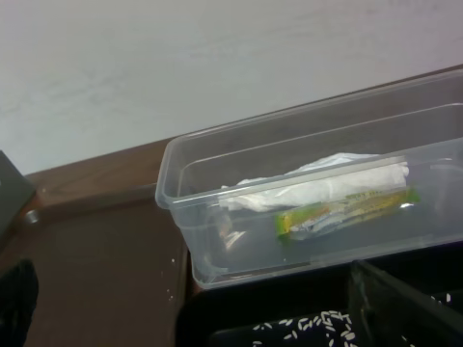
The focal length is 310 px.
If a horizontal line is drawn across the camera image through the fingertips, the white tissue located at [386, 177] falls above it.
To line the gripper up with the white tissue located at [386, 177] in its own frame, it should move 0.204 m right and 0.067 m down.
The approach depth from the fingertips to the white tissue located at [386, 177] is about 0.219 m.
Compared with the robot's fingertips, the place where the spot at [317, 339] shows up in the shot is lower.
